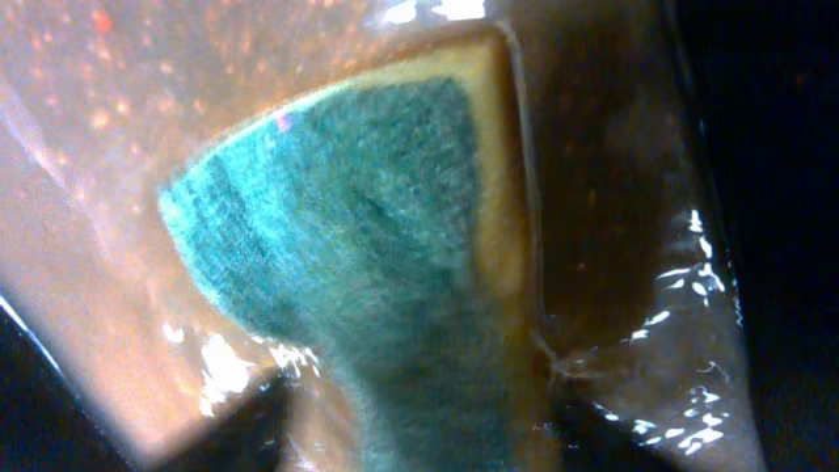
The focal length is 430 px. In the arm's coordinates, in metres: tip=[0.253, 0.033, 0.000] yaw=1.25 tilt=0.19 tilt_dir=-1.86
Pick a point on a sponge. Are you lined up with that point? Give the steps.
Sponge: pixel (348, 222)
Spot straight below the gripper: (419, 374)
Error right in the image ≈ -0.013 m
Error up in the image ≈ 0.040 m
Image right, in the arm's axes = (cos(yaw), sin(yaw)) = (cos(1.25), sin(1.25)) = (0.315, 0.949)
Image up, in the arm's axes = (-sin(yaw), cos(yaw)) = (-0.949, 0.315)
Move = error right × image right + error up × image up = -0.013 × (0.315, 0.949) + 0.040 × (-0.949, 0.315) = (-0.042, 0.000) m
Goal = tip + move = (0.253, 0.033) + (-0.042, 0.000) = (0.211, 0.033) m
Length of the move = √((-0.042)² + 0.000²) = 0.042 m
Lined up (within 0.02 m)? 0.042 ≥ 0.02, so no
